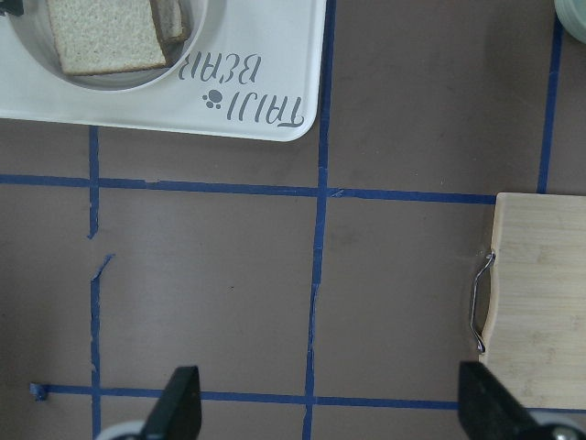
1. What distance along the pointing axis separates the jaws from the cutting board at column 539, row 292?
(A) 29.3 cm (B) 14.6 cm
A
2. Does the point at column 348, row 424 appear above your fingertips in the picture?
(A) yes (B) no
B
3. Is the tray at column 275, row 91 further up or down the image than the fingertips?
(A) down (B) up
B
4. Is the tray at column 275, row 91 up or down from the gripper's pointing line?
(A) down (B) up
B
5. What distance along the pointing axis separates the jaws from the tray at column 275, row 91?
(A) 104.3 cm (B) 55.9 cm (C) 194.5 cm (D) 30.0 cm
D
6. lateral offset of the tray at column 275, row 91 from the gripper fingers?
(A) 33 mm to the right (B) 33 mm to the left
B
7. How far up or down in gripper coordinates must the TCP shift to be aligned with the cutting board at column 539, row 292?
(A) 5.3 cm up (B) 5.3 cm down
B
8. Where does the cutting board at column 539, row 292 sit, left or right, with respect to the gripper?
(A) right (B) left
A
